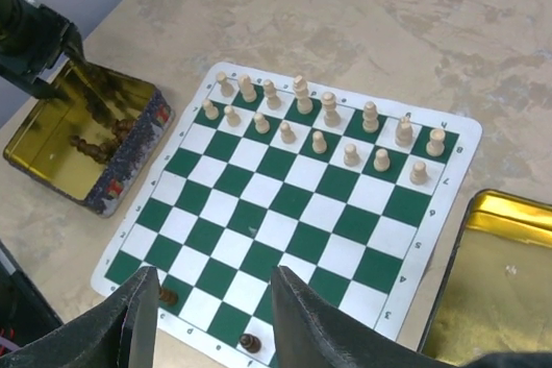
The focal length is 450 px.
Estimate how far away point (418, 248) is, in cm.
43.1
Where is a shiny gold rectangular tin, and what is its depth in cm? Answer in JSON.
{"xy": [546, 288], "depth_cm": 38.5}
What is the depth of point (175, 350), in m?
0.48
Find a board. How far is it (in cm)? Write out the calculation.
Position in the image: (251, 204)
Endpoints: (214, 359), (361, 94)
Size in the image = √((361 − 214)² + (359 − 94)²) = 303 px
Physical size ≈ 33.4 cm
Depth = focal length × physical size ÷ size in the image = 450 × 33.4 ÷ 303 = 49.6 cm
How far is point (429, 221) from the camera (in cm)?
43.8
